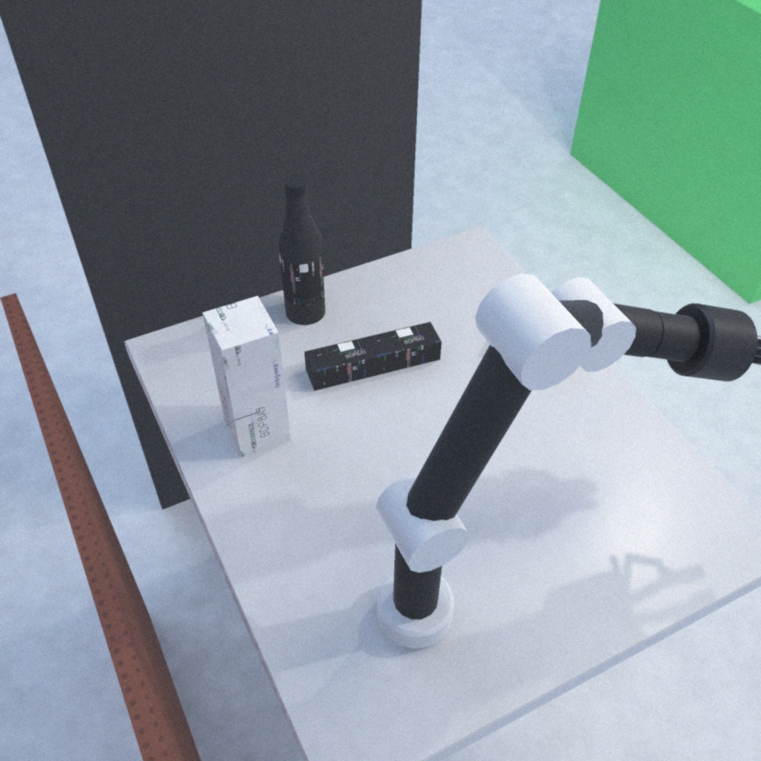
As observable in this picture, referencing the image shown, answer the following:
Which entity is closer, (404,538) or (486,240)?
(404,538)

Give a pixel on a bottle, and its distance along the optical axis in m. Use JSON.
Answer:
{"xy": [300, 256], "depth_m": 1.147}

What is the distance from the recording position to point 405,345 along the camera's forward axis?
1.16 m

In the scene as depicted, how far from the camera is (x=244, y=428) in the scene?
1.04 m

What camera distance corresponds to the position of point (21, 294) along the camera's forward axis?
7.918 feet

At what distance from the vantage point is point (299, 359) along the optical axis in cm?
119.4

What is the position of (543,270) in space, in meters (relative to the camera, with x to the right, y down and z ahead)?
(0.486, -0.328, 2.500)

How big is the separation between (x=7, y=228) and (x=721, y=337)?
2.38 meters

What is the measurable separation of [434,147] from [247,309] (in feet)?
7.01

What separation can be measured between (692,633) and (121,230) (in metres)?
1.36

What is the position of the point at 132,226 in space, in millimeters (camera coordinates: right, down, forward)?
(-409, -254, 1384)

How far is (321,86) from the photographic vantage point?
137.3cm

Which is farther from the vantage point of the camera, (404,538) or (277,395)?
(277,395)

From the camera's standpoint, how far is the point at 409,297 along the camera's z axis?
1285 mm

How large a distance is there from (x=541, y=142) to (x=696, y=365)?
2306mm

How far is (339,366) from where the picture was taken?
1134 mm

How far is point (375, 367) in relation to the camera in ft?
3.81

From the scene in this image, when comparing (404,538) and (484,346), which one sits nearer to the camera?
(404,538)
